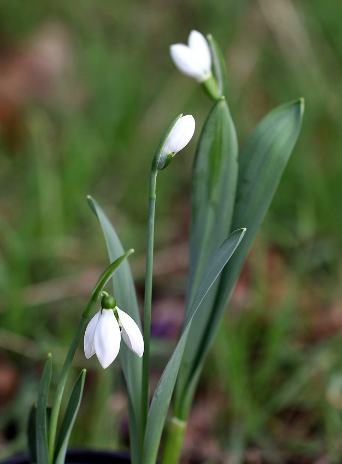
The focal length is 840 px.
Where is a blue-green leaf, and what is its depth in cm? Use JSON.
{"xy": [207, 220], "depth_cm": 34.9}
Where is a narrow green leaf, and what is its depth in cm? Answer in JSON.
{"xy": [249, 212], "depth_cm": 34.4}
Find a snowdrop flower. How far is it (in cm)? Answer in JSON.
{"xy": [111, 333], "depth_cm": 28.0}
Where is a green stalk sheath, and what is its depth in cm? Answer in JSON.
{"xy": [147, 294], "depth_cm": 30.7}
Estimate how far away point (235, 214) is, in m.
0.352
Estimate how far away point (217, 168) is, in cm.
34.1
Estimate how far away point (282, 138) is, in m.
0.338
